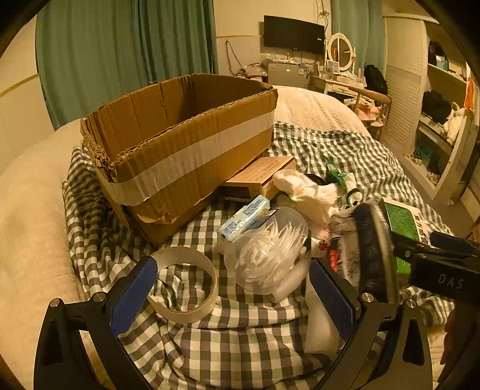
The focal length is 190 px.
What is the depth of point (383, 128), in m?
1.231
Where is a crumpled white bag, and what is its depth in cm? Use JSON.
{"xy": [306, 189], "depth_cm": 21.2}
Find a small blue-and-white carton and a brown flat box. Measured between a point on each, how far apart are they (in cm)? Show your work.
Small blue-and-white carton: at (243, 217), depth ~ 19.6 cm
Brown flat box: at (261, 174), depth ~ 24.9 cm
Gap across the image ~ 6.2 cm
Depth gap = 24.9 - 19.6 = 5.3 cm
Total distance = sqrt(gap across the image**2 + depth gap**2) = sqrt(6.2**2 + 5.3**2) = 8.2 cm
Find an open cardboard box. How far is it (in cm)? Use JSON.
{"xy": [180, 141], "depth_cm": 15.8}
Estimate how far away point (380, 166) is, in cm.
30.2
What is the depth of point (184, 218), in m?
0.236
